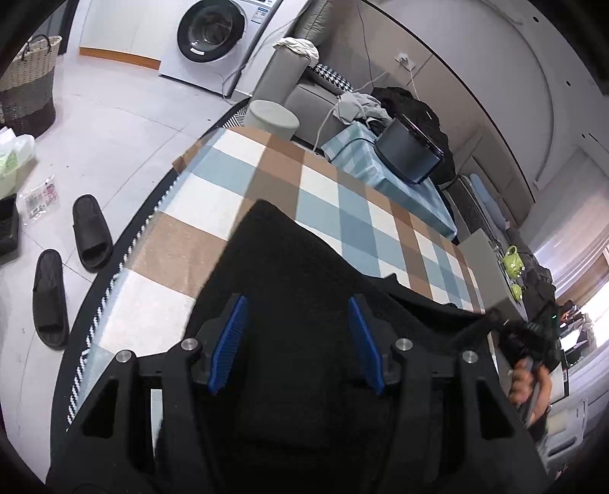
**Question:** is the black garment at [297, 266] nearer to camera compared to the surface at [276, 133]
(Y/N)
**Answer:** Y

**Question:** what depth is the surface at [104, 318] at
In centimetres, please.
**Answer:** Close to 13.3cm.

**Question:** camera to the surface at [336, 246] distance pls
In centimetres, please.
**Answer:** 32.5cm.

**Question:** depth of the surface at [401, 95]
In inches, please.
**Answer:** The depth is 61.4in.

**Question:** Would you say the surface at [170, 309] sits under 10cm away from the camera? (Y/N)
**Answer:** N

